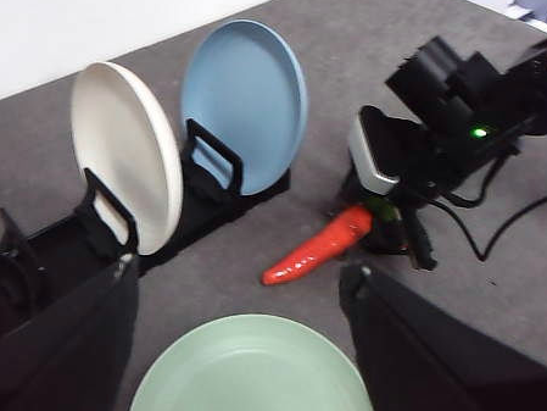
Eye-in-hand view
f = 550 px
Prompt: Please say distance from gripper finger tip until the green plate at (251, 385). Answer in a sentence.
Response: Measured from the fingertips, the green plate at (251, 385) is 40.2 cm away.

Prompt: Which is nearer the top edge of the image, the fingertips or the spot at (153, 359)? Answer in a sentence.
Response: The fingertips are closer to the top edge than the spot at (153, 359).

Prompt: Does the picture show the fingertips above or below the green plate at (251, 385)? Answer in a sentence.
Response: The fingertips appear above the green plate at (251, 385) in the picture.

